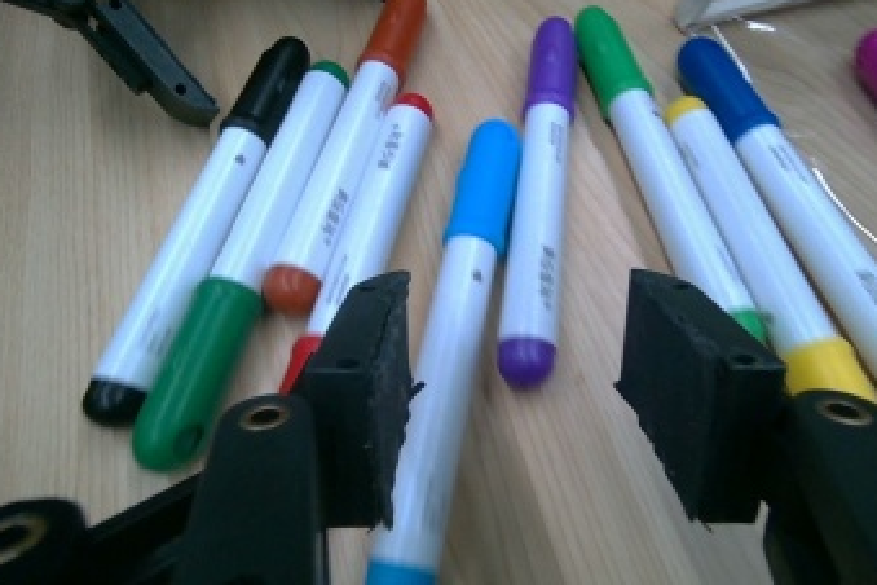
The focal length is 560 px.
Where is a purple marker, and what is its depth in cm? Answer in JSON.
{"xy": [534, 267], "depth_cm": 14.8}
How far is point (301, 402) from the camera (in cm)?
7.0
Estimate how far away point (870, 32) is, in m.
0.199
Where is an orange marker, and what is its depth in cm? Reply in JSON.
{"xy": [293, 278], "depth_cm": 14.7}
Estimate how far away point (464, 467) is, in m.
0.137
